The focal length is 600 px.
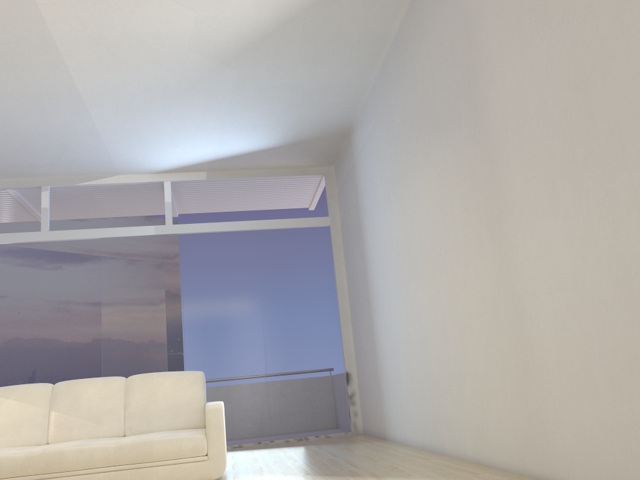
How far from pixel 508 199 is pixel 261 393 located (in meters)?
4.93

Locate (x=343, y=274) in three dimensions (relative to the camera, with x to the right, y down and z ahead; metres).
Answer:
(0.32, 0.46, 7.98)

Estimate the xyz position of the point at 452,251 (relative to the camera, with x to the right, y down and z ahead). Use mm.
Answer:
(944, 80, 4279)

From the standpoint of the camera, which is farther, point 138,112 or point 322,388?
point 322,388

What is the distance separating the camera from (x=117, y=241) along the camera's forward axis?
25.2 feet

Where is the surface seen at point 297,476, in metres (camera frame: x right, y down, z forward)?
(-0.16, 1.68, 4.23)

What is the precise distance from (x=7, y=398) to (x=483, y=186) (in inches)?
156

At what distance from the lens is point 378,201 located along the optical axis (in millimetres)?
6146

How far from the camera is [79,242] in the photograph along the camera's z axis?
44.8 ft

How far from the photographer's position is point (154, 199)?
8.72 m

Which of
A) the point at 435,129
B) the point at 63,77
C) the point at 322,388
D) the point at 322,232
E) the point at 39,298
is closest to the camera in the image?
the point at 435,129

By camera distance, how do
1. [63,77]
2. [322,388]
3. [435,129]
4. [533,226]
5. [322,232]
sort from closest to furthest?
[533,226] < [435,129] < [63,77] < [322,388] < [322,232]

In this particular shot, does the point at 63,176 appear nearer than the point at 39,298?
Yes

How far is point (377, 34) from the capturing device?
17.5 feet

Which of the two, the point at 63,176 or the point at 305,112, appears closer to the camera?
the point at 305,112

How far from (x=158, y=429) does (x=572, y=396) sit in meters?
3.20

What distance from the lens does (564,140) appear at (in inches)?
112

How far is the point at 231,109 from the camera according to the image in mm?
6415

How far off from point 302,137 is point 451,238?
3.45 m

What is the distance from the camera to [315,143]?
296 inches

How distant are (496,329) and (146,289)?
16.8 feet

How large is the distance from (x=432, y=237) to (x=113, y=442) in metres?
2.79

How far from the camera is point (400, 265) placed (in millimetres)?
5532
